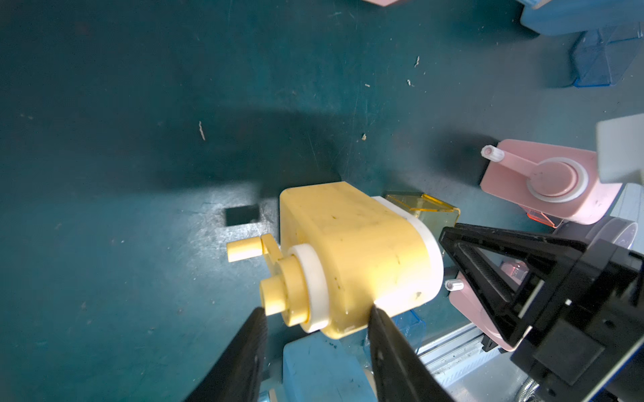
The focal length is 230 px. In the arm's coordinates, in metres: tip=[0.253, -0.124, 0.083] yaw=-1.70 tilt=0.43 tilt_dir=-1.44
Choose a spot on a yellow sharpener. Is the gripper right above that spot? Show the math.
Yellow sharpener: pixel (349, 257)
Spot straight below the gripper: (319, 324)
Gap right in the picture: about 0.013 m
Gap up in the picture: about 0.028 m
Picture right, in the arm's axes = (cos(yaw), sin(yaw)) = (cos(-1.70), sin(-1.70)) = (-0.129, -0.992)
Picture up, in the arm's axes = (-sin(yaw), cos(yaw)) = (0.992, -0.129)
Move = gap right * picture right + gap up * picture up = 0.013 * (-0.129, -0.992) + 0.028 * (0.992, -0.129) = (0.026, -0.017) m
Target = tip + move = (0.253, -0.124) + (0.026, -0.017) = (0.279, -0.141) m
Length of the move = sqrt(0.026^2 + (-0.017)^2) = 0.031 m
Lined up (within 0.02 m)? 0.031 >= 0.02, so no
